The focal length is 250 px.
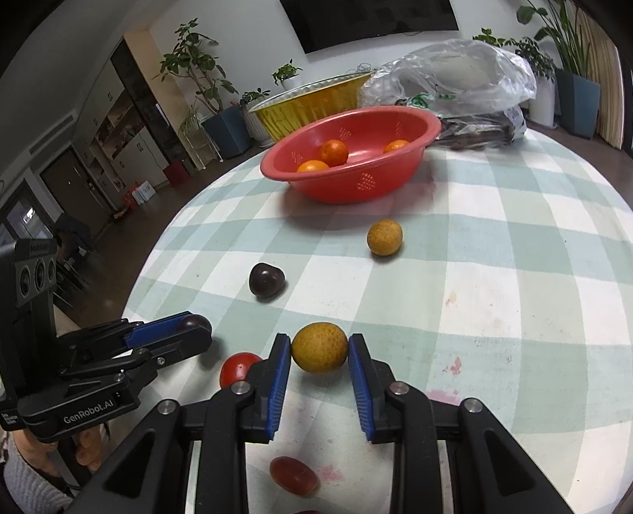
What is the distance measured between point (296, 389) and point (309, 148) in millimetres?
287

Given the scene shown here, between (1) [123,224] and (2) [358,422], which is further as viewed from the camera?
(1) [123,224]

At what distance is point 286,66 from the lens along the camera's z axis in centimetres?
171.4

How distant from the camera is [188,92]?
222.5cm

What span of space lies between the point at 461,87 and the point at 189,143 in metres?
3.051

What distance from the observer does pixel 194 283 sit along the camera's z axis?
0.247 m

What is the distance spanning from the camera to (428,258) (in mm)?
167

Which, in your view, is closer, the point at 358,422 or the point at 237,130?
the point at 358,422

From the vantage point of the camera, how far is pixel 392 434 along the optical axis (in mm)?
61

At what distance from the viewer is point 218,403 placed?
2.61 inches

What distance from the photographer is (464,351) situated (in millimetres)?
114

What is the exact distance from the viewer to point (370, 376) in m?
0.084

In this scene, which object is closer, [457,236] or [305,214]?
[457,236]

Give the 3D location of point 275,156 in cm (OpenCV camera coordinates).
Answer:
(-4.8, -11.7, 27.3)

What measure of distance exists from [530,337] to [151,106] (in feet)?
12.103

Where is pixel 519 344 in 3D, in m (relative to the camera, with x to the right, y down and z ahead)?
(0.116, 0.047, 0.101)

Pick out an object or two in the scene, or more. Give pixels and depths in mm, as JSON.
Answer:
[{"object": "yellow-brown fruit", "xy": [319, 347], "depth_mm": 112}]

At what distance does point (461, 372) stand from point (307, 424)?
89 mm
